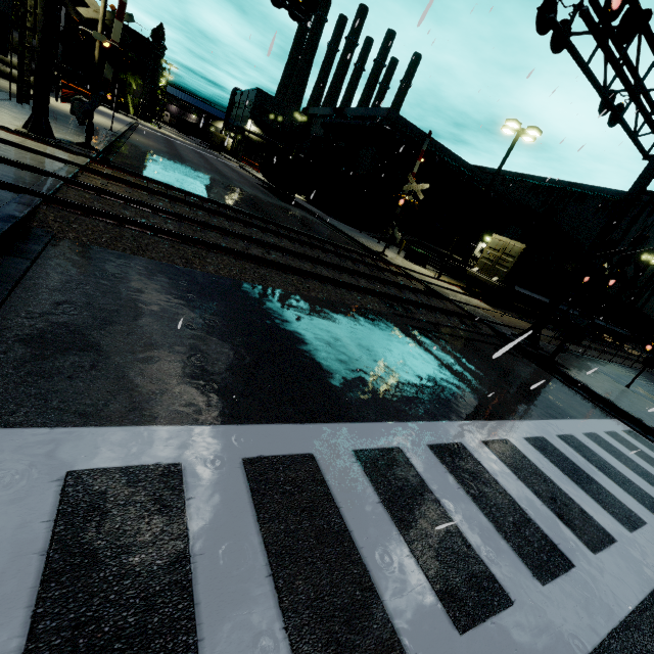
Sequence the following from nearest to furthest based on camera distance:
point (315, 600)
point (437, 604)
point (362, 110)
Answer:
point (315, 600) < point (437, 604) < point (362, 110)

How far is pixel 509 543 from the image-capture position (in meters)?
3.73

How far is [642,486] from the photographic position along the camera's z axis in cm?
653

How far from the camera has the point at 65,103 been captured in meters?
27.0

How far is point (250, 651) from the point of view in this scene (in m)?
2.04

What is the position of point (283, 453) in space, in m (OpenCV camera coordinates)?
(-0.47, 1.38, 3.57)

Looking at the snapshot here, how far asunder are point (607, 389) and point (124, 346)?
15.6 meters

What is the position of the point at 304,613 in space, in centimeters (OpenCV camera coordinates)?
(-16, 204, 233)

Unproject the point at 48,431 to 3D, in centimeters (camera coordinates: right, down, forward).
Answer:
(-234, 88, 275)

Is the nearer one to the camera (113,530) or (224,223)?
(113,530)

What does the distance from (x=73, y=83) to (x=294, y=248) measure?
6562cm

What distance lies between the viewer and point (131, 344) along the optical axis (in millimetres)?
4137

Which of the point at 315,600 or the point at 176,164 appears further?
the point at 176,164

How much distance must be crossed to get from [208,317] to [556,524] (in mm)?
5921

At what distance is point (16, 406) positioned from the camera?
283cm

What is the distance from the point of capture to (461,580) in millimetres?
3062

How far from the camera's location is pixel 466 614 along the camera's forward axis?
2.80m

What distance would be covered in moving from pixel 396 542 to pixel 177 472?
216cm

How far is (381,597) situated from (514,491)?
302cm

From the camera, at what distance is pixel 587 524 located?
4.65 metres

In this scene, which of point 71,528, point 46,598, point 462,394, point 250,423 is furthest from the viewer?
point 462,394

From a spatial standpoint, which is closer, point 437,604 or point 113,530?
point 113,530

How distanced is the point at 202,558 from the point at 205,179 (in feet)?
78.9
